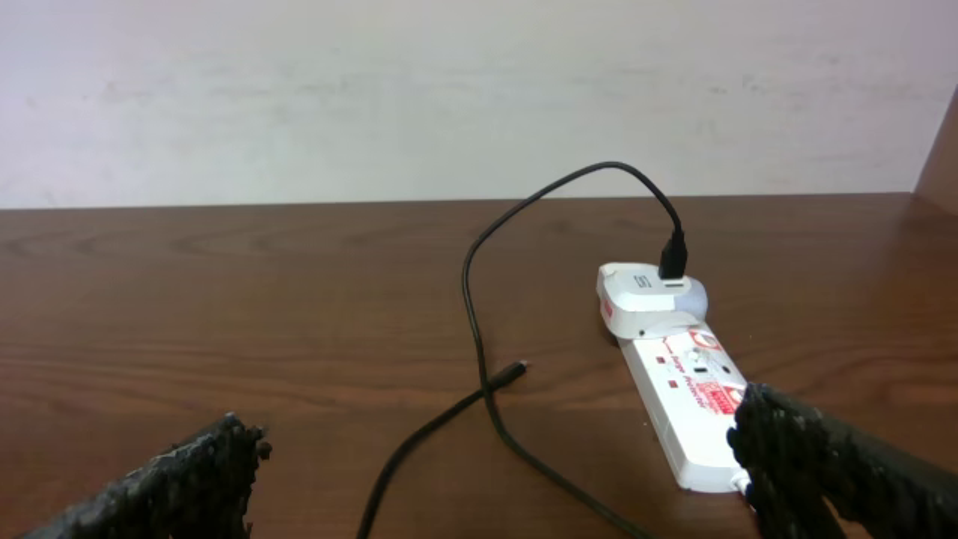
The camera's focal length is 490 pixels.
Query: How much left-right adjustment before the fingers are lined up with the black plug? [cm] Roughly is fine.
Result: right 14
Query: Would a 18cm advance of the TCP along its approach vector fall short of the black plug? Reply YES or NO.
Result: YES
